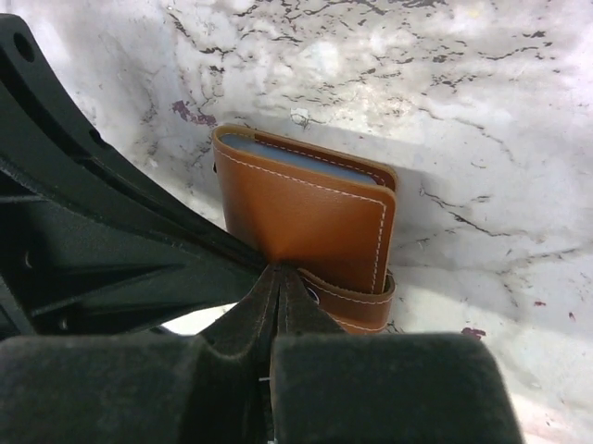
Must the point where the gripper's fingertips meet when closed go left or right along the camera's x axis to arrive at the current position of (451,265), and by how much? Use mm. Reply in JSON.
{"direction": "right", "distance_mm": 60}

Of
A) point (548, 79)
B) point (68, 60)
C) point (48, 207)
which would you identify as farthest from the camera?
point (68, 60)

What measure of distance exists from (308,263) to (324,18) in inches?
3.21

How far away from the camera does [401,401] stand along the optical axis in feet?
0.096

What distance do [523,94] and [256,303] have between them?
0.088 metres

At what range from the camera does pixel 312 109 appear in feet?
0.408

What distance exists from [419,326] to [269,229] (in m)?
0.076

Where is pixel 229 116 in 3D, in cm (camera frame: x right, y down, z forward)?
(-2.8, -4.4, 14.6)

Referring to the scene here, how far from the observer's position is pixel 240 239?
0.155m

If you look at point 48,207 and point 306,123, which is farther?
point 306,123

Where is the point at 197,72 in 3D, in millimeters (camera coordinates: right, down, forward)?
(-40, -60, 143)

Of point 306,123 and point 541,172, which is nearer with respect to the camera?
point 541,172

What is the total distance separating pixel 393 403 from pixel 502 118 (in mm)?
91

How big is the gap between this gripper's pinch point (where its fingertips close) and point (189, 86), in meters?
0.086

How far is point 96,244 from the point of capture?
0.386ft

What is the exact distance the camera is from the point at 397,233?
134mm

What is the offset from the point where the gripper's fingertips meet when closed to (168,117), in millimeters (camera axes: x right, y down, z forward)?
(-55, -69, 18)

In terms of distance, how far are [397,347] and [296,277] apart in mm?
93

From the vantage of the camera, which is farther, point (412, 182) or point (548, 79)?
point (412, 182)

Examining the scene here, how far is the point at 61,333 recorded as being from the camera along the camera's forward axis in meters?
0.127

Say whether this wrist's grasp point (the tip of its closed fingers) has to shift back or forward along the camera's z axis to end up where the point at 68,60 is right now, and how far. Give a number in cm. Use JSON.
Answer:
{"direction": "forward", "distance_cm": 3.5}

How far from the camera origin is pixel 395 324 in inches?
6.33

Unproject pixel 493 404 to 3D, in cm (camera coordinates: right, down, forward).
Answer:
(1.6, 1.5, 2.9)

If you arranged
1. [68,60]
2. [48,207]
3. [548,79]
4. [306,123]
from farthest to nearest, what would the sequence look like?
[68,60], [306,123], [48,207], [548,79]

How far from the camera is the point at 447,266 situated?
0.426ft

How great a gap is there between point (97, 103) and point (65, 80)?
2.5 centimetres

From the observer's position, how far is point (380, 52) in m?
0.103
